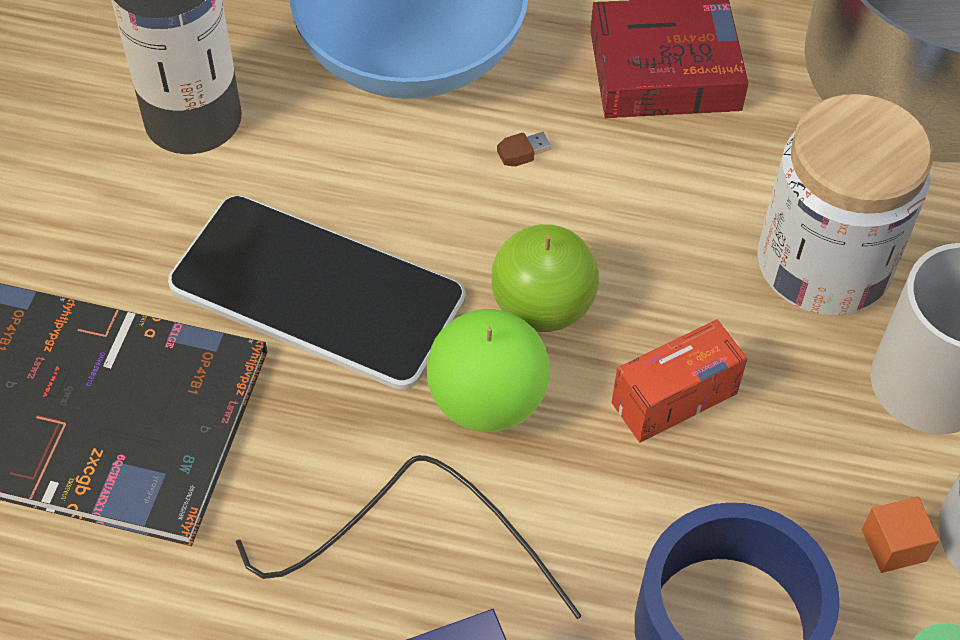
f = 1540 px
What's the z-distance of the block seen at column 900, row 534 from the camera?
76.7 centimeters
Measured from the camera, is the USB stick seen at column 522, row 148 farther than the jar seen at column 844, row 203?
yes
Give the depth of the spot at pixel column 515, row 92 relative to the camera.
96.0 centimeters
Can you estimate how far the block seen at column 900, row 534 is from the spot at pixel column 515, row 92?
36.7 centimeters
distance from camera to the box seen at column 678, row 380?
80.0 centimeters
